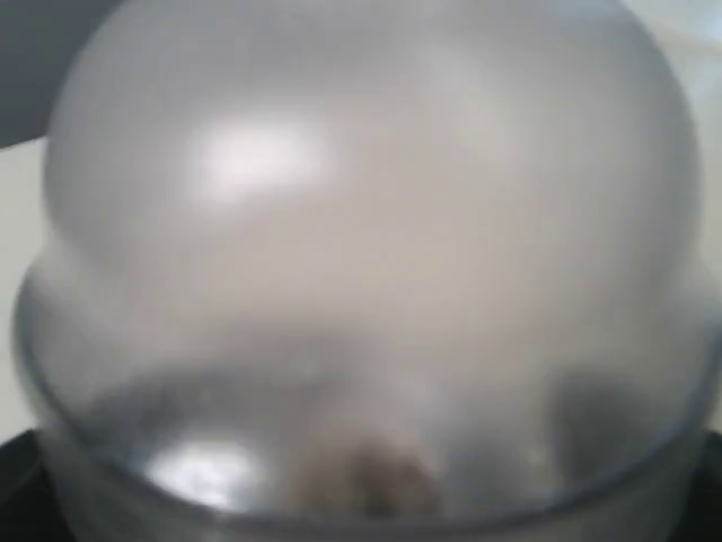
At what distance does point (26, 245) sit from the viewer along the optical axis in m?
0.427

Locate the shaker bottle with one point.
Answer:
(362, 226)
